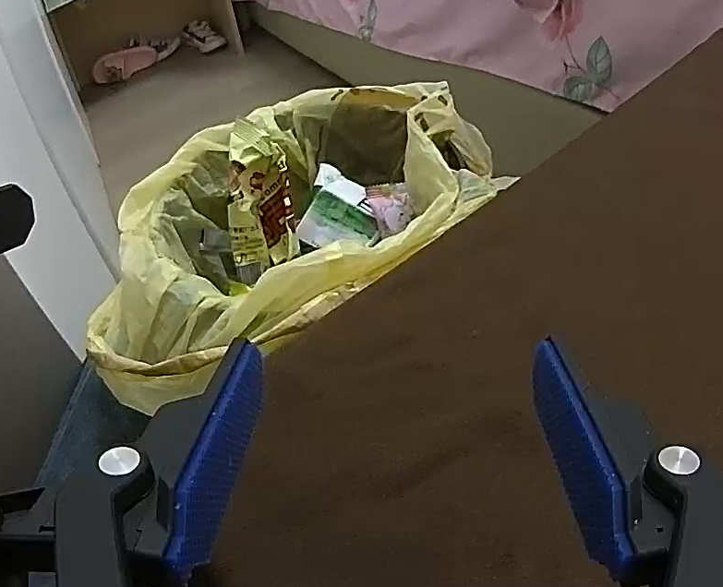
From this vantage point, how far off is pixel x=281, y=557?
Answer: About 0.200 m.
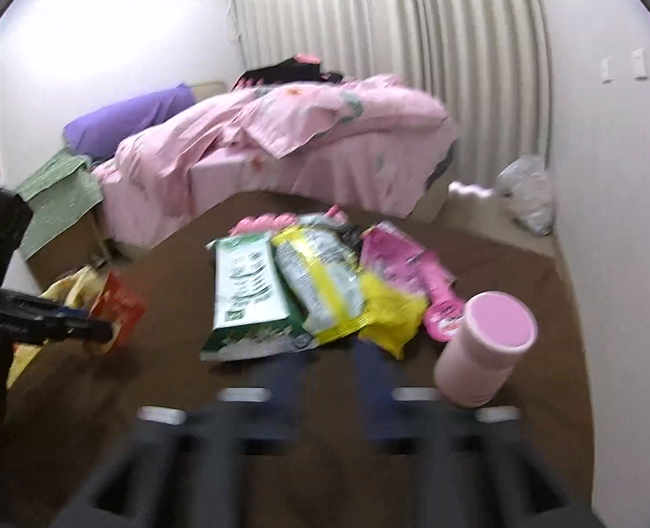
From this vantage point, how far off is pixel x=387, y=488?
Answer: About 0.117 m.
